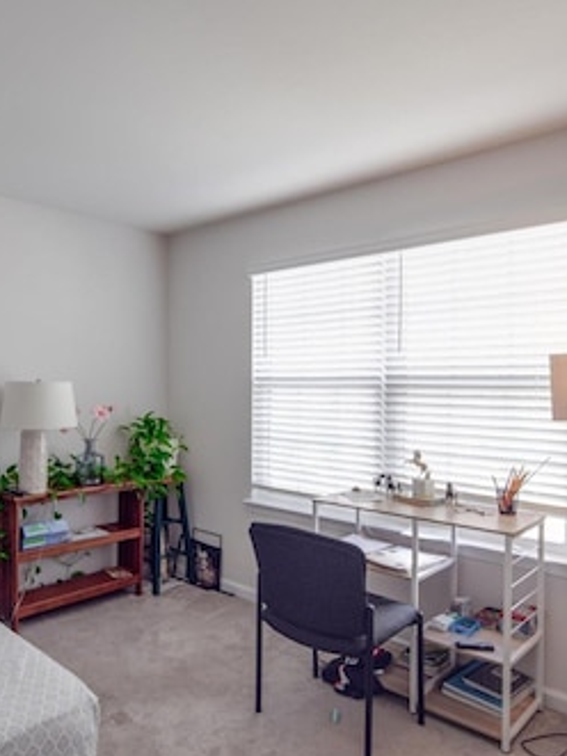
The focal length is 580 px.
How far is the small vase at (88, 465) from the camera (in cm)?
363.5
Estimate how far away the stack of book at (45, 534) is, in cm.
338.1
